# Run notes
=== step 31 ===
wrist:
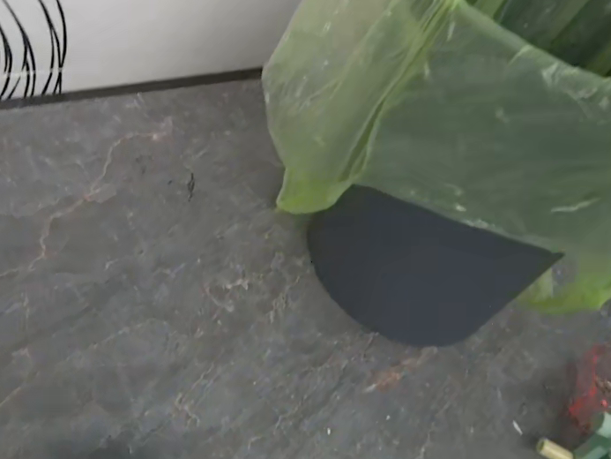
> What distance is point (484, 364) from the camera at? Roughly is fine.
20 inches.
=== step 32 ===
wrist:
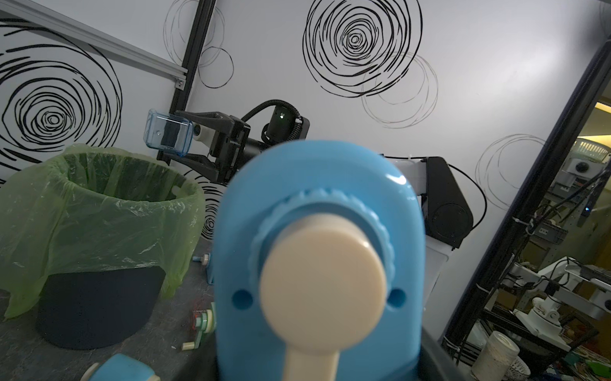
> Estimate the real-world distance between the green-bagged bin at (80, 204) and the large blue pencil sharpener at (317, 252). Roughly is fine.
15 inches.
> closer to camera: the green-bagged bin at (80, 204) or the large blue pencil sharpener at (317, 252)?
The large blue pencil sharpener.
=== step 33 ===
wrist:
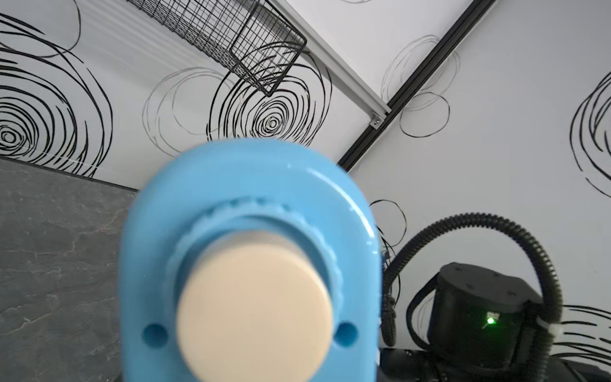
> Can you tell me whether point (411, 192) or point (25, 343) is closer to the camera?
Point (25, 343).
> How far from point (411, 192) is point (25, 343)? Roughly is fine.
32 inches.
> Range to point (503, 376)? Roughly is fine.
10 inches.
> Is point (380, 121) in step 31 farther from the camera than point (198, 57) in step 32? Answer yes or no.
No.
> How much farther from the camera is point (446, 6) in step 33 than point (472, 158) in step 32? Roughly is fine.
6 inches.
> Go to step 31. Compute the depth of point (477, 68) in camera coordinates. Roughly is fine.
12 inches.
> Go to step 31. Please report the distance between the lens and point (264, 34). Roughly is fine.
26 inches.
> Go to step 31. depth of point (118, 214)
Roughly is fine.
19 inches.
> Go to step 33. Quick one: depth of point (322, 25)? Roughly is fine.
26 inches.
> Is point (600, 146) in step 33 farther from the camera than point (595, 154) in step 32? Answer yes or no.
Yes.
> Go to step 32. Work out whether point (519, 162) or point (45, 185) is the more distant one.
Point (519, 162).
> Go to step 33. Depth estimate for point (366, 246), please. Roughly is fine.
3 inches.
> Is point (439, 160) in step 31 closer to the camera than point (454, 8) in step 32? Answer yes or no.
Yes.
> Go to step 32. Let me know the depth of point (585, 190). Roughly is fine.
18 inches.
